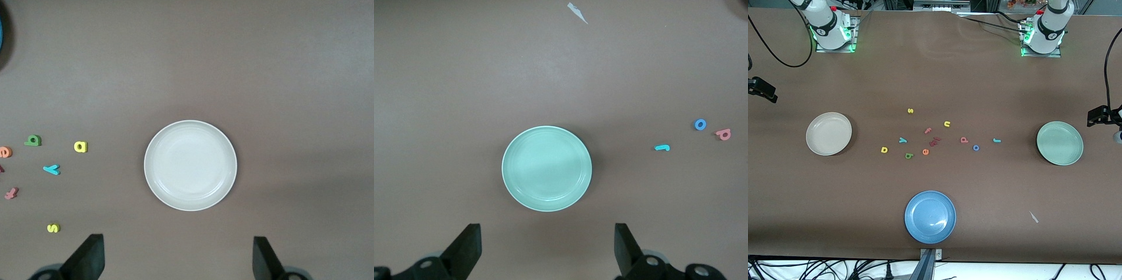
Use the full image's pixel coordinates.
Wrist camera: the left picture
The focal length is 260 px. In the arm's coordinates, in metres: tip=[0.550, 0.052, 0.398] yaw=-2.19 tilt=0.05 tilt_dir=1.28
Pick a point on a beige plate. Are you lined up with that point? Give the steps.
Beige plate: pixel (189, 164)
Spot straight below the gripper: (198, 152)
Error right in the image: about -0.020 m
Error up in the image: about -0.028 m
Image right, in the arm's axes = (cos(yaw), sin(yaw)) = (cos(-2.19), sin(-2.19)) = (-0.580, -0.814)
Image up, in the arm's axes = (-sin(yaw), cos(yaw)) = (0.814, -0.580)
Move = error right * image right + error up * image up = -0.020 * (-0.580, -0.814) + (-0.028) * (0.814, -0.580) = (-0.011, 0.033) m
New position = tip + move = (0.550, 0.052) + (-0.011, 0.033) = (0.539, 0.085) m
Distance to move = sqrt((-0.011)^2 + 0.033^2) = 0.035 m
Lined up (within 0.02 m)? 0.035 >= 0.02, so no
